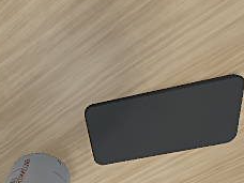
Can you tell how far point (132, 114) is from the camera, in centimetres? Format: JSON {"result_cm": 20.4}
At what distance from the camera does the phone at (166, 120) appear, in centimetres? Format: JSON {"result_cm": 21.4}
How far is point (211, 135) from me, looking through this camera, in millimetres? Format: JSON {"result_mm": 230}
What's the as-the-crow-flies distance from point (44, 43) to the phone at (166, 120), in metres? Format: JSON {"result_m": 0.140}
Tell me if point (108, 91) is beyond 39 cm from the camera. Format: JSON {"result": false}
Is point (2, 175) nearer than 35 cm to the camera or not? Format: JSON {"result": true}
